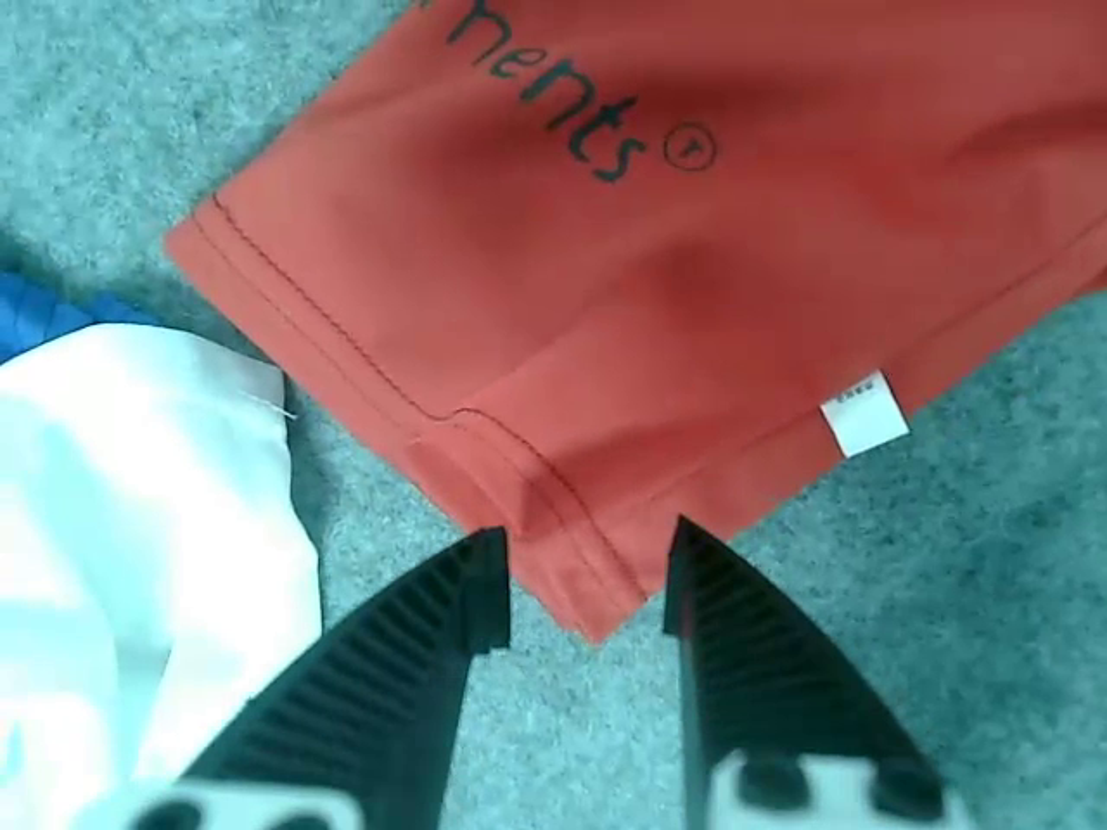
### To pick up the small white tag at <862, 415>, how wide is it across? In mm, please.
Around 16mm

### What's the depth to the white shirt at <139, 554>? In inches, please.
Around 7.5in

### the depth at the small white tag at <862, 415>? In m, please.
Around 0.187m

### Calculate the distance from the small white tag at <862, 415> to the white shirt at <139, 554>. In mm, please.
Around 178mm

